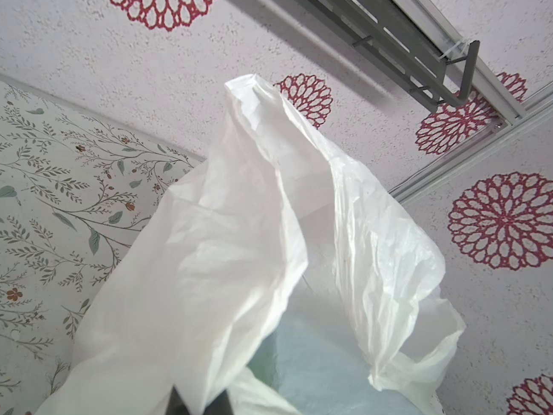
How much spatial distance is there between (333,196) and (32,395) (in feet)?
1.069

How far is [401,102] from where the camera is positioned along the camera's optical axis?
711mm

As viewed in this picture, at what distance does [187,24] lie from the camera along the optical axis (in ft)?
1.466

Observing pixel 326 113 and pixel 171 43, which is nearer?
pixel 171 43

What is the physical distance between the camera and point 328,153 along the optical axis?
0.183 metres

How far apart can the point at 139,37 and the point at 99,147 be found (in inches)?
7.26

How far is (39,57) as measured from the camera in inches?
15.48

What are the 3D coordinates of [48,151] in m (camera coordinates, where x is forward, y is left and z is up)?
(0.368, 0.347, 0.082)

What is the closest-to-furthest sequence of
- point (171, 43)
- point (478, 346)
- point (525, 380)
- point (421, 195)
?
point (171, 43), point (525, 380), point (478, 346), point (421, 195)

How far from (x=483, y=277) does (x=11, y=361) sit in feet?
2.990

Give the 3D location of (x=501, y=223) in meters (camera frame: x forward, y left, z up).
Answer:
(0.797, -0.482, -0.034)

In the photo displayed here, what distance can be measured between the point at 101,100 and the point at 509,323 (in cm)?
93.9

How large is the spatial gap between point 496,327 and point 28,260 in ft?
2.975

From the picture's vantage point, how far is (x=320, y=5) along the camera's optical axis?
1.341 ft

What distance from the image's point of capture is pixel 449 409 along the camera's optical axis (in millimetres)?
774

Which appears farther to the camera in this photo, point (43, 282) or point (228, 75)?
point (228, 75)

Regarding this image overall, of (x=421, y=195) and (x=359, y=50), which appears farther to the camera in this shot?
(x=421, y=195)

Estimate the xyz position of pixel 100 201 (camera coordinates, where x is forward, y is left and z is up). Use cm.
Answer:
(38.9, 27.0, 0.9)

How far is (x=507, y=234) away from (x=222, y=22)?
2.436 feet

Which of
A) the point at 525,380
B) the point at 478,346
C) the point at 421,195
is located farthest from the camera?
the point at 421,195

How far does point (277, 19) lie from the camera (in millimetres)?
493

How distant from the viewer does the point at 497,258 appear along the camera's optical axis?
787 mm

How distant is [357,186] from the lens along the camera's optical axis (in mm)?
202
